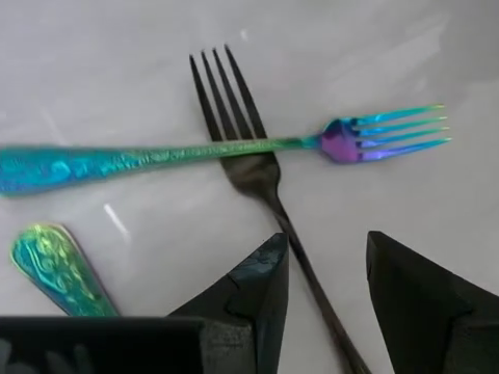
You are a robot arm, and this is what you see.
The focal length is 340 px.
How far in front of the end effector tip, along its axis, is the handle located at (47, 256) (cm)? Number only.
1.5
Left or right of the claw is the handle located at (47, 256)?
left
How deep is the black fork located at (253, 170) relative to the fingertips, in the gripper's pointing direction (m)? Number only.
0.057
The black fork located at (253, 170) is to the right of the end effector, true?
no
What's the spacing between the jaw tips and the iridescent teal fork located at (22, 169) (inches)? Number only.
4.7
